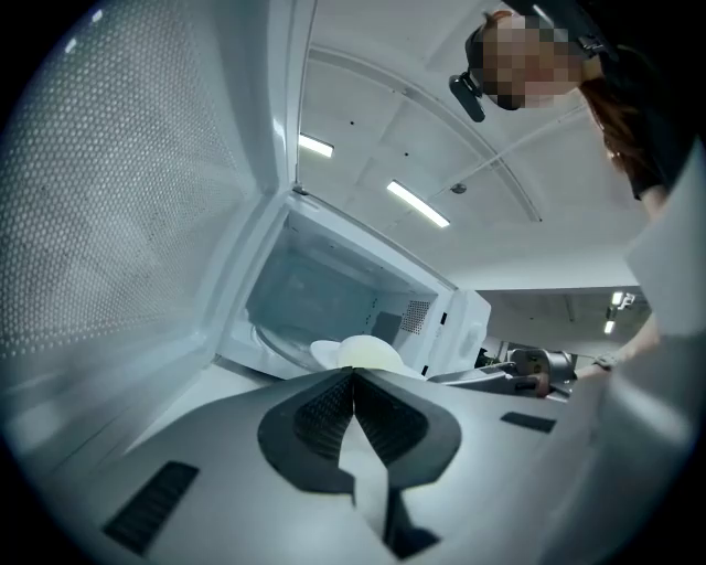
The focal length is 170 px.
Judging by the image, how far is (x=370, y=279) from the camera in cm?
45.0

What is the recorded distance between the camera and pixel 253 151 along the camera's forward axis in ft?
0.275

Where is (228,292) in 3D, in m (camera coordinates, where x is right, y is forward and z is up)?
(-0.122, 0.142, -0.008)

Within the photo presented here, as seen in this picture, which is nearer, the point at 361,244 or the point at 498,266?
the point at 361,244

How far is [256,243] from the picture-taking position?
16.2cm

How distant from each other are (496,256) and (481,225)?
2.876 ft

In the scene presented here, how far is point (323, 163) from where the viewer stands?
3.386m

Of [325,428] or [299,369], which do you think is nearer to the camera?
[325,428]

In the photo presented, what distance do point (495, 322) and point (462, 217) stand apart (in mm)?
3352

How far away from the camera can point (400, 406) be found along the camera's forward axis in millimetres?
63

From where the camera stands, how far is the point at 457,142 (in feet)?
6.059

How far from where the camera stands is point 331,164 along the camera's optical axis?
3355mm

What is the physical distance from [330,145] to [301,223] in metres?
2.737

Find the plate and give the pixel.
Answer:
(364, 354)

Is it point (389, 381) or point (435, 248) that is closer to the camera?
point (389, 381)

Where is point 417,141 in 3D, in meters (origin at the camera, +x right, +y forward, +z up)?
(1.078, 2.158, 2.381)

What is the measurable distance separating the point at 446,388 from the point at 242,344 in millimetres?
207

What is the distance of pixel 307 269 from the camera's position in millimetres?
458
